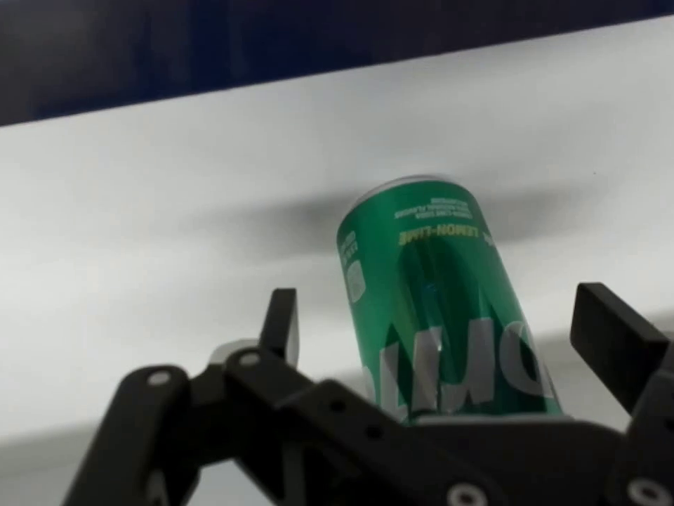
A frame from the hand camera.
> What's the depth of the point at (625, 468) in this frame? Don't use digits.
seven centimetres
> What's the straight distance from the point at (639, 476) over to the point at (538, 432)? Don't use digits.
two centimetres
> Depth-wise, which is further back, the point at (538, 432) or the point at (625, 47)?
the point at (625, 47)
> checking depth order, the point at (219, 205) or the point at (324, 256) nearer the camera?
the point at (219, 205)
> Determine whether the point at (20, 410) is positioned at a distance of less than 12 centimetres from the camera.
no
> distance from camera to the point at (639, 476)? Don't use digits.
seven centimetres
